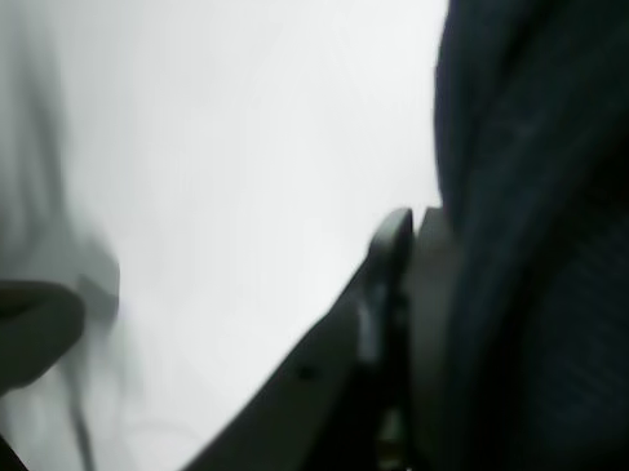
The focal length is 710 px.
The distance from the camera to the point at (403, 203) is 20.7 centimeters.
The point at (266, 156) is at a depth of 26.5 centimeters.
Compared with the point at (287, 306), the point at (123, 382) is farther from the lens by 9.4 centimeters.
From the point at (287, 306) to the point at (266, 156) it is 5.4 centimeters.
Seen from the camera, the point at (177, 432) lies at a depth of 30.3 centimeters.
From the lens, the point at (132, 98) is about 34.5 centimeters away.
